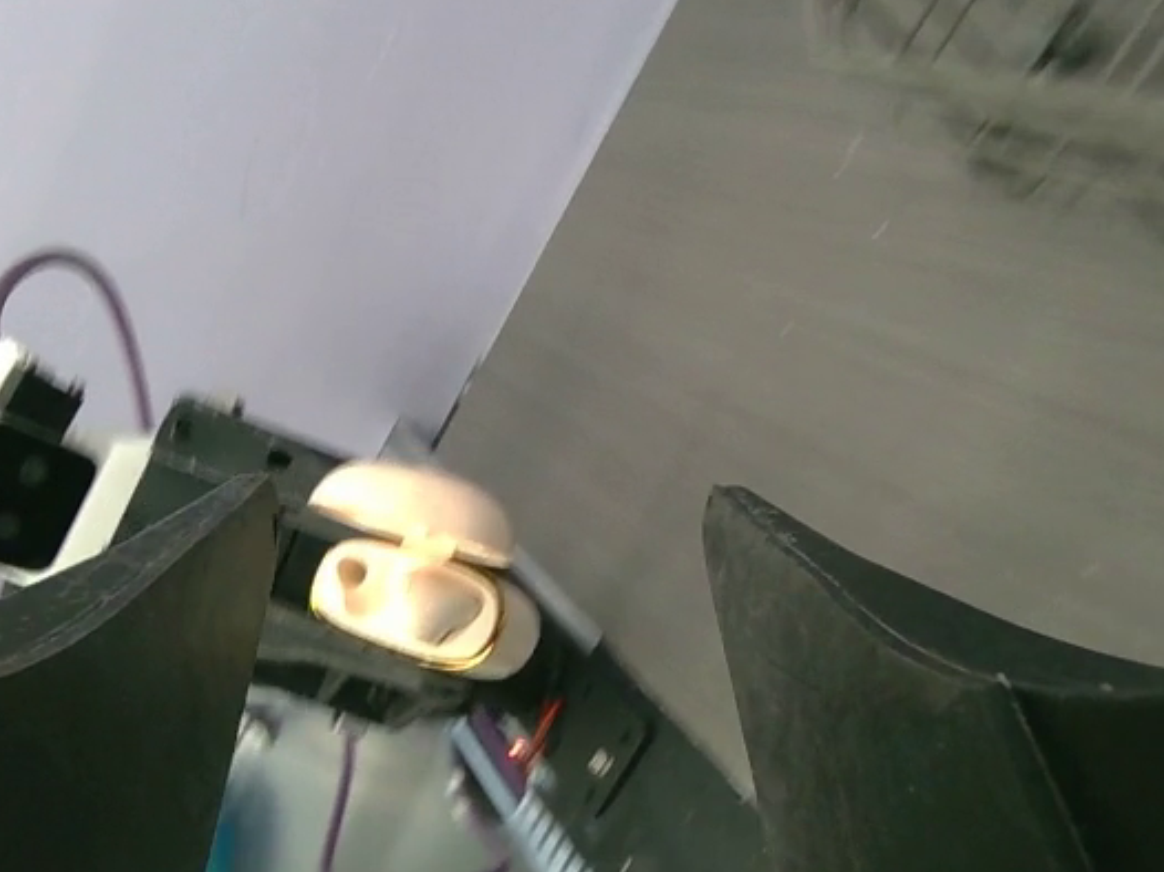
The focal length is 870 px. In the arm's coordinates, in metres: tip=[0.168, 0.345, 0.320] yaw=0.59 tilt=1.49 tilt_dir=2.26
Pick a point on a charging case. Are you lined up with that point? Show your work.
Charging case: at (419, 587)
Going straight down, the gripper lands at: (1145, 738)
Offset right in the image: about -0.042 m
Offset up in the image: about 0.000 m
Image right, in the arm's axes = (cos(yaw), sin(yaw)) = (cos(0.59), sin(0.59)) = (0.831, 0.556)
Image up, in the arm's axes = (-sin(yaw), cos(yaw)) = (-0.556, 0.831)
Move = offset right * image right + offset up * image up = -0.042 * (0.831, 0.556) + 0.000 * (-0.556, 0.831) = (-0.035, -0.023) m
New position = tip + move = (0.168, 0.345) + (-0.035, -0.023) = (0.133, 0.322) m
Distance to move = sqrt((-0.035)^2 + (-0.023)^2) = 0.042 m
Lined up (within 0.02 m)? 0.042 >= 0.02, so no
